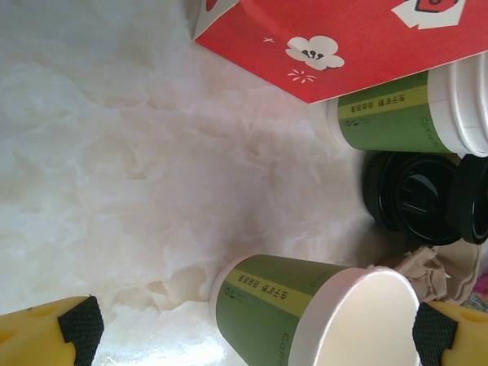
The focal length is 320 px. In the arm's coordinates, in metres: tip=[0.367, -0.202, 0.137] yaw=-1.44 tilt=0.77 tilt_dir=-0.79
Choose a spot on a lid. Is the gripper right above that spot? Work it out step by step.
Lid: at (469, 211)
Spot straight below the gripper: (132, 252)
Gap right in the image ≈ 0.222 m
Gap up in the image ≈ 0.023 m
Image right, in the arm's axes = (cos(yaw), sin(yaw)) = (cos(-1.44), sin(-1.44)) = (0.130, -0.991)
Image up, in the arm's axes = (-sin(yaw), cos(yaw)) = (0.991, 0.130)
Move = gap right × image right + gap up × image up = 0.222 × (0.130, -0.991) + 0.023 × (0.991, 0.130) = (0.052, -0.217) m
New position = tip + move = (0.367, -0.202) + (0.052, -0.217) = (0.419, -0.419) m
Distance to move = √(0.052² + (-0.217)²) = 0.223 m
Lined up (within 0.02 m)? 0.223 ≥ 0.02, so no
